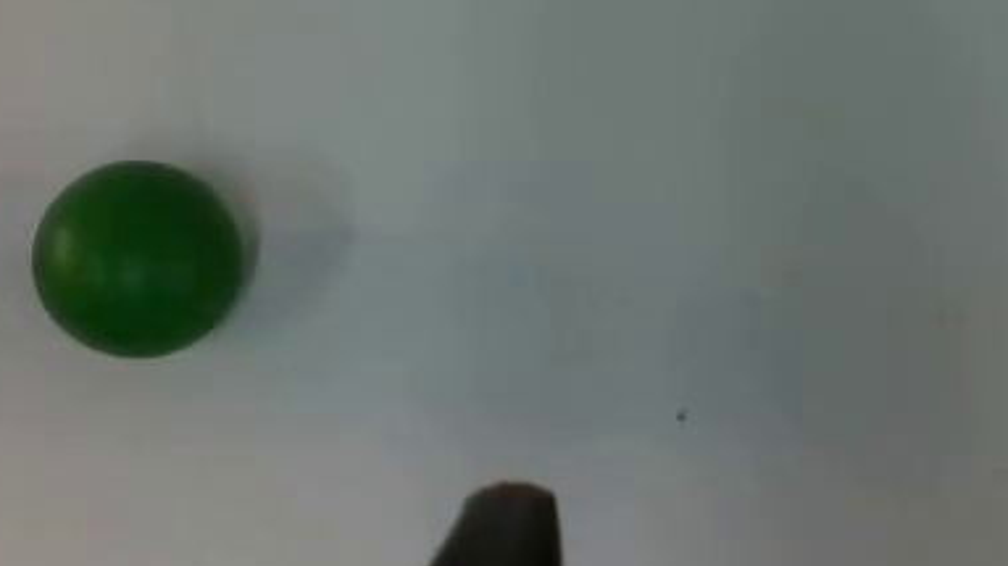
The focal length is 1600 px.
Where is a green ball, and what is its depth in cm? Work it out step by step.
Pixel: (138, 256)
Endpoints: (66, 331), (212, 186)
Apparent size = √((212 - 66)² + (331 - 186)²) = 206 px
Actual size ≈ 4.4 cm
Distance from the camera = focal length × actual size / apparent size = 1600 × 4.4 / 206 = 34.2 cm
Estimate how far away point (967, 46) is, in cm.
39.3
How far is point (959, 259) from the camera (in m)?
0.378
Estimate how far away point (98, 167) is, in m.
0.391
